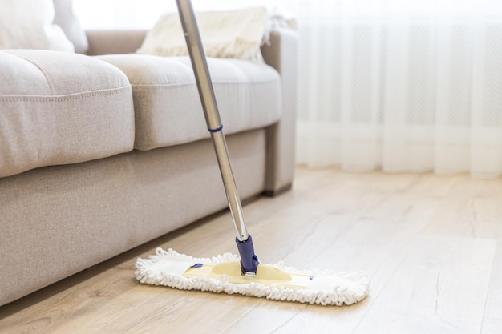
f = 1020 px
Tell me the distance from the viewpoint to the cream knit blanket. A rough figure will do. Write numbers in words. three hundred fifty-one centimetres
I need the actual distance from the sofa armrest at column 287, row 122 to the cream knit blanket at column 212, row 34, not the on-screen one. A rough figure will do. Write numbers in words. forty-two centimetres
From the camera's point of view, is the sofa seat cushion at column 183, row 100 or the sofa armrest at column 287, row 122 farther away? the sofa armrest
